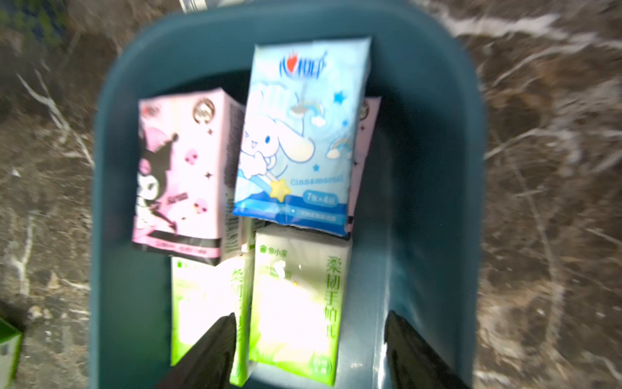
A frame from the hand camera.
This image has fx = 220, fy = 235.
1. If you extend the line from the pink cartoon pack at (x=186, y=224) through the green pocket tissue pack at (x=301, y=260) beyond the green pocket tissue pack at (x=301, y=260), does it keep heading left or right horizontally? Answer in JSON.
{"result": "right"}
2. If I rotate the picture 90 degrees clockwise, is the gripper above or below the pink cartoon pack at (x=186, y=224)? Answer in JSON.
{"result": "below"}
